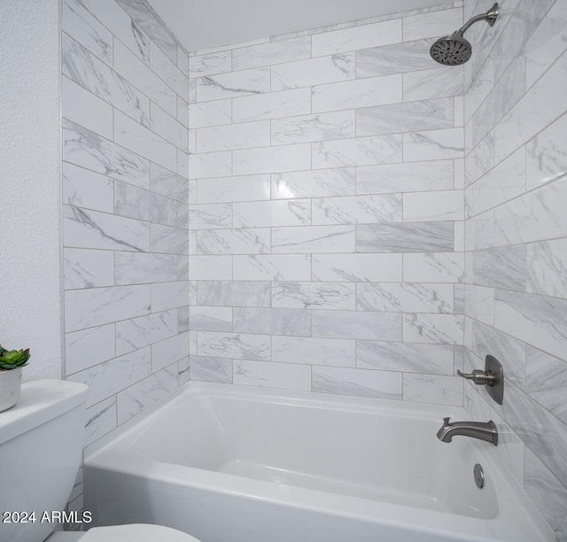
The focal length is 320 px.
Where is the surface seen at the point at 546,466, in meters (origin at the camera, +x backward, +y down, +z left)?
(-0.83, 0.51, -0.68)

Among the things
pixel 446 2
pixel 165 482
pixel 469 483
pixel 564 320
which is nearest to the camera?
pixel 564 320

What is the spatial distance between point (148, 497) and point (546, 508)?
1.20 m

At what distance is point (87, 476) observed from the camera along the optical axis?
1200 millimetres

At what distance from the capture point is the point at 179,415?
167cm

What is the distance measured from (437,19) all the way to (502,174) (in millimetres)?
1025

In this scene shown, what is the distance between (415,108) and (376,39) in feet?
1.41

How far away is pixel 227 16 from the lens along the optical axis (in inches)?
66.0

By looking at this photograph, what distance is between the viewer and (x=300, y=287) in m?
1.79

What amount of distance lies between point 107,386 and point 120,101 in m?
1.22

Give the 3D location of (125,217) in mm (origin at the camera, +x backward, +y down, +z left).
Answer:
(-1428, -239, 704)

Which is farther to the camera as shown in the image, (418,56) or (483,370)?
(418,56)

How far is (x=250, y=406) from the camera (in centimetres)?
177

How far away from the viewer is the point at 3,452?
28.6 inches

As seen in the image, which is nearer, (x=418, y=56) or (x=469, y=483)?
(x=469, y=483)

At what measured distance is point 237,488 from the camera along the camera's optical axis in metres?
1.04

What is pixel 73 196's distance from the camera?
1178mm

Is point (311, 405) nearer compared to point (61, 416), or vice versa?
point (61, 416)

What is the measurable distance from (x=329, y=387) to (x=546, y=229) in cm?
126

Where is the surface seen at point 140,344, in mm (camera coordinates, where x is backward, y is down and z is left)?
(-1523, 351, 680)

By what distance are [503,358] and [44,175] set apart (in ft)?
5.48

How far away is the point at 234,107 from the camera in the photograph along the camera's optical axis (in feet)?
6.18

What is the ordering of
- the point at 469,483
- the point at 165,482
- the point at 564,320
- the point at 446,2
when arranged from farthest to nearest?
the point at 446,2, the point at 469,483, the point at 165,482, the point at 564,320
